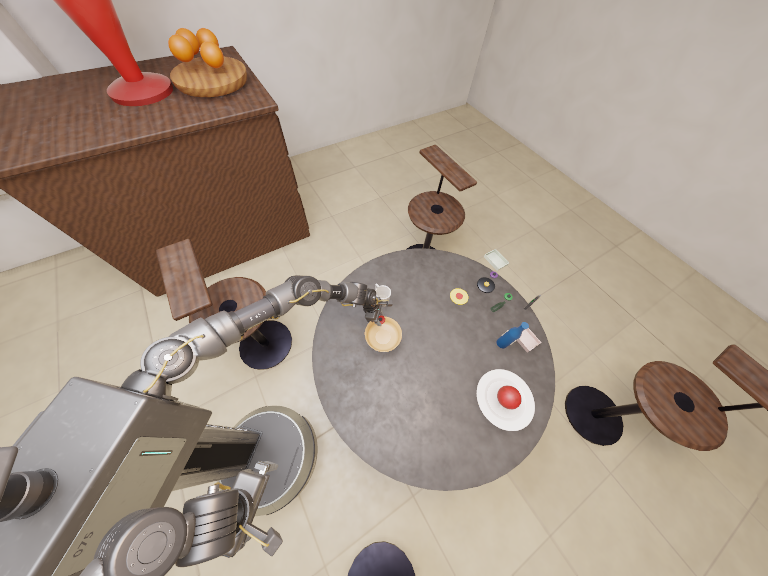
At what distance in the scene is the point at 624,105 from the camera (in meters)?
2.638

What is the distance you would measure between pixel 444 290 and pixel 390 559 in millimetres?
1548

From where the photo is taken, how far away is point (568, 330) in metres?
2.316

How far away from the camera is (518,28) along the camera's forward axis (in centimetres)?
313.4

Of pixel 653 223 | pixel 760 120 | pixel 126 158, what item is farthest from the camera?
pixel 653 223

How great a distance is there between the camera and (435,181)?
3.208 metres

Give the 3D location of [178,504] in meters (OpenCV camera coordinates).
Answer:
(-1.236, 1.302, 1.626)

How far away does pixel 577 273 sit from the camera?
2624mm

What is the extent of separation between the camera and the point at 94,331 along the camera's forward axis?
2128 mm

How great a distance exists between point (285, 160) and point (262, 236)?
0.724 meters

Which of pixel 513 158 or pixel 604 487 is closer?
pixel 604 487

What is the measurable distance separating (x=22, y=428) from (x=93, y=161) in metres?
1.845

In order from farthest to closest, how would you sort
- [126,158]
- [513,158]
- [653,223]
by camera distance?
[513,158], [653,223], [126,158]

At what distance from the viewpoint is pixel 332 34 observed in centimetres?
260.7

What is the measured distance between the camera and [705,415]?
1378 millimetres

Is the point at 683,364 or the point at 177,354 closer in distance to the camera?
the point at 177,354

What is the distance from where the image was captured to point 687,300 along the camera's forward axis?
2.524 m

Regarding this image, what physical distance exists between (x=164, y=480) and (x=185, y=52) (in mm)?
2079

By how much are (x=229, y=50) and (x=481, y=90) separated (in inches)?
131.39

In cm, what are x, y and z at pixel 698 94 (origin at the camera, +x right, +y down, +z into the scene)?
(258.4, -159.0, 222.2)

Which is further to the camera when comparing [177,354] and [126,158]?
[126,158]

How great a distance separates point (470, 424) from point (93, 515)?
1149 millimetres

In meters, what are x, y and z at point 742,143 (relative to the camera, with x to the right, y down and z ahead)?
(2.837, -1.144, 2.140)
